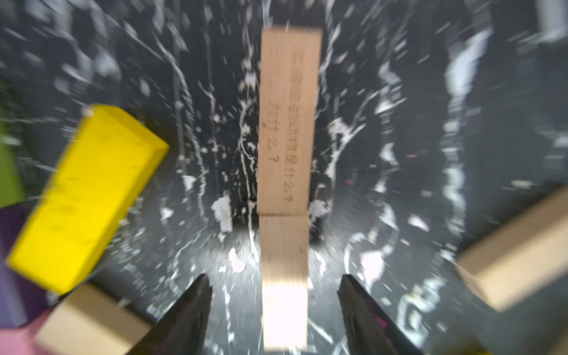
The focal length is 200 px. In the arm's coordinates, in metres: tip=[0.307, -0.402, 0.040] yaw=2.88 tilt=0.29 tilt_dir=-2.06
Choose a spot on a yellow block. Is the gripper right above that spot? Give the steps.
Yellow block: at (113, 156)
Going straight down, the gripper lands at: (277, 273)
Offset right in the picture ≈ -0.073 m
Offset up in the picture ≈ 0.058 m
Picture right, in the arm's axes = (cos(yaw), sin(yaw)) = (cos(2.88), sin(2.88)) = (-0.966, 0.259)
Picture up, in the arm's axes = (-sin(yaw), cos(yaw)) = (-0.259, -0.966)
Move = offset right * picture right + offset up * picture up = -0.073 * (-0.966, 0.259) + 0.058 * (-0.259, -0.966) = (0.055, -0.075) m
New position = tip + move = (0.307, -0.402) + (0.055, -0.075) = (0.362, -0.477) m
Length of the move = sqrt(0.055^2 + (-0.075)^2) = 0.093 m
Lined up (within 0.02 m)? 0.093 >= 0.02, so no
